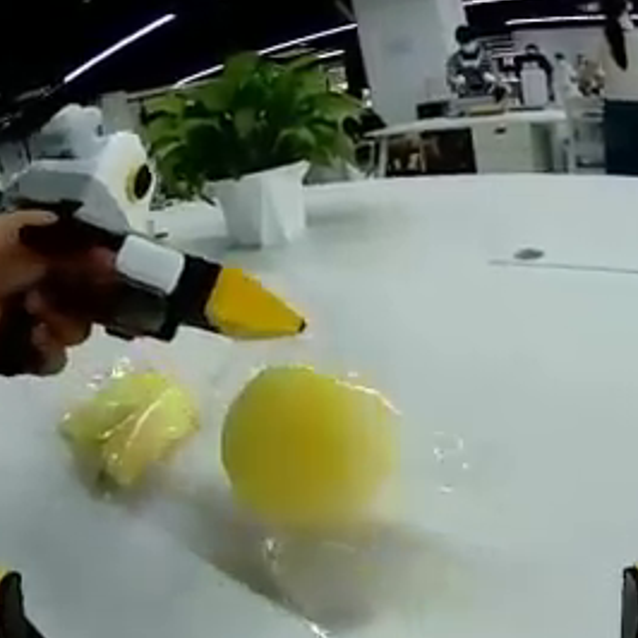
To grasp the round yellow block seen at (310, 437), the gripper must open about 8.7 cm.
The camera is separated from the potted plant by 67.7 cm.
